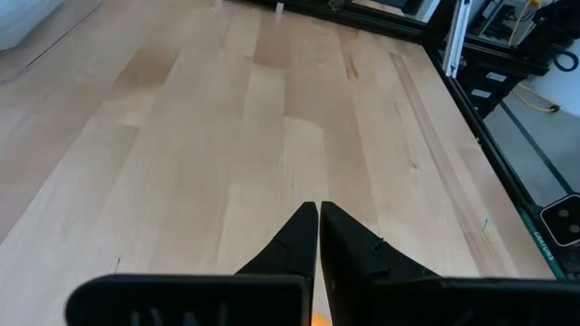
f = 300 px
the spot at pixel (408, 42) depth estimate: 0.61 m.
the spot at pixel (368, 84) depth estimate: 0.46 m.
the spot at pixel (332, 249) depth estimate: 0.09 m.
